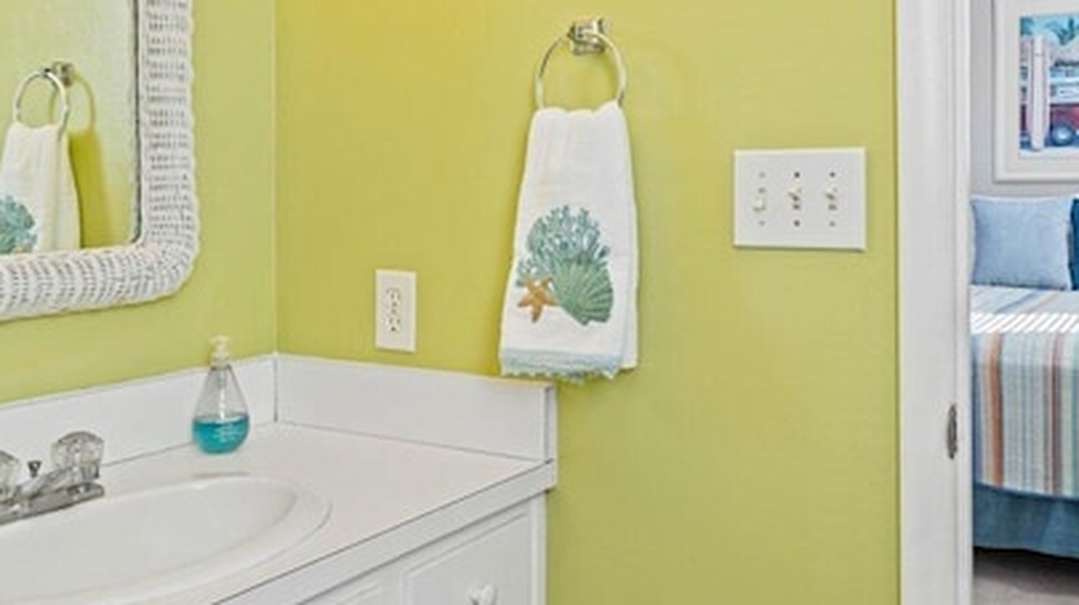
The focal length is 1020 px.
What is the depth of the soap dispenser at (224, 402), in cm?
142.3
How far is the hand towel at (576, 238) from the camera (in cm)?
129.0
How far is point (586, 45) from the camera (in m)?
1.341
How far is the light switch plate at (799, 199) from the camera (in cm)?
122.4
